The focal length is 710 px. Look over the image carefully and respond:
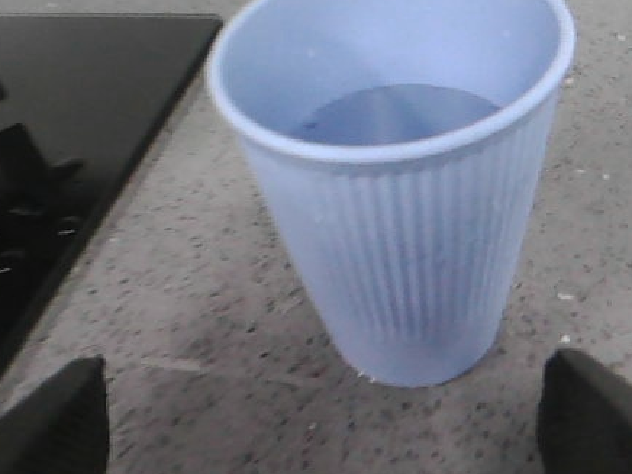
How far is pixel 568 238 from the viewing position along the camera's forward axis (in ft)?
0.82

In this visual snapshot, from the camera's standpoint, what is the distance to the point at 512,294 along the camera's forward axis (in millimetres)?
237

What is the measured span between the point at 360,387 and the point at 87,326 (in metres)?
0.10

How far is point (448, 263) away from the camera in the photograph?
163 millimetres

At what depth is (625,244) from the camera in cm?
24.3

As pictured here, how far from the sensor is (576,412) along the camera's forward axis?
0.326 feet

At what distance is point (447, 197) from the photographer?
145 mm

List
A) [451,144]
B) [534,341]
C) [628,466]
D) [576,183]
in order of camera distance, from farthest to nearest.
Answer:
1. [576,183]
2. [534,341]
3. [451,144]
4. [628,466]

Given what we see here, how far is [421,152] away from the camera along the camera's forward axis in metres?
0.13

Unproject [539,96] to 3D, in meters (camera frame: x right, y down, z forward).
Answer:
(0.044, -0.028, 0.138)

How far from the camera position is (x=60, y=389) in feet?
0.32

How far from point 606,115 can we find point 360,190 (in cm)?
18.9

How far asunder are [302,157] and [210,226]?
0.494ft

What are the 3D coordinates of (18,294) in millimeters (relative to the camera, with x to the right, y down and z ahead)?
(-109, 21, 266)

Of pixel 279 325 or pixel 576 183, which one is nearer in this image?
pixel 279 325

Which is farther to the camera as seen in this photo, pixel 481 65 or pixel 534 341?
pixel 534 341

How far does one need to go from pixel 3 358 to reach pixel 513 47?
0.639ft

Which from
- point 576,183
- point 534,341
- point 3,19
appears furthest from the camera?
point 3,19

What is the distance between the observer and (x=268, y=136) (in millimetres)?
143

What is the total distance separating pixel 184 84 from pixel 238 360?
16.7cm

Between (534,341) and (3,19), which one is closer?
(534,341)

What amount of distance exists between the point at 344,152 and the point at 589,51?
22.9 cm

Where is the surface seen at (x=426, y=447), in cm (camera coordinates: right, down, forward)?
(3.2, 6.0, 20.6)
